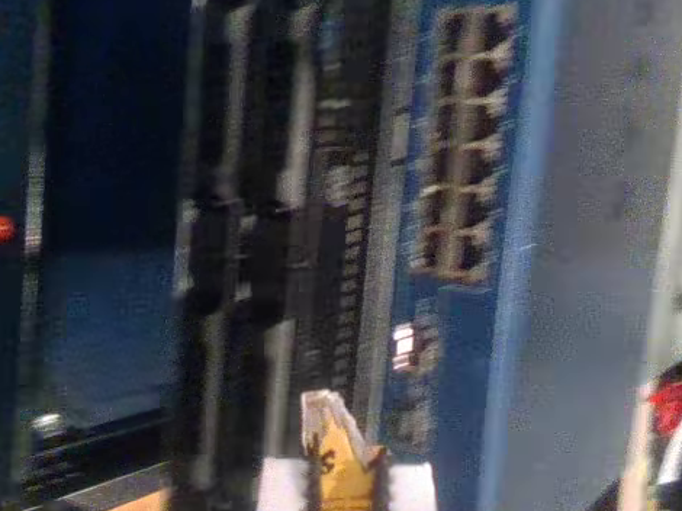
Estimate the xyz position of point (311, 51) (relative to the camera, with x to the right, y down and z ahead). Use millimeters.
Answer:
(-10, -70, 309)

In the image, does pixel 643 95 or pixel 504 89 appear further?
pixel 643 95

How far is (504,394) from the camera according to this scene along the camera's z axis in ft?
0.981

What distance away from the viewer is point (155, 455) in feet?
1.461

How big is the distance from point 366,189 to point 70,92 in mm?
150

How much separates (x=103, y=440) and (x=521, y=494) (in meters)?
0.198

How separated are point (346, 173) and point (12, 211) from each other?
0.151m

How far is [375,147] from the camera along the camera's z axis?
299 mm

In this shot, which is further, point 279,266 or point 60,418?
point 60,418

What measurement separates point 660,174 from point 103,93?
0.291m

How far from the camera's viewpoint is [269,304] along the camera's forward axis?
1.056 ft

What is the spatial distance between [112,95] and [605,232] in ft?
0.739

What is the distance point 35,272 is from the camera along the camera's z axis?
37.6 cm

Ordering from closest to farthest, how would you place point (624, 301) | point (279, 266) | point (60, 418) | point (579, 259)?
point (279, 266), point (579, 259), point (60, 418), point (624, 301)

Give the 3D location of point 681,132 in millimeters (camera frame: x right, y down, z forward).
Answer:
(195, -70, 511)

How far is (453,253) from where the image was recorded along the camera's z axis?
29.7 cm

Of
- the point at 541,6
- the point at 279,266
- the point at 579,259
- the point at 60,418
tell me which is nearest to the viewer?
the point at 541,6

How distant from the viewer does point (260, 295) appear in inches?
12.75

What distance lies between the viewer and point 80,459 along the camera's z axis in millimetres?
405

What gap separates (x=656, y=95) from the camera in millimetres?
439

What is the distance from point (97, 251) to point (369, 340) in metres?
0.154

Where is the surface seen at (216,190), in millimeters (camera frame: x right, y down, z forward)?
(-47, -24, 334)

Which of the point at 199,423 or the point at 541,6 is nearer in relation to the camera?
the point at 541,6
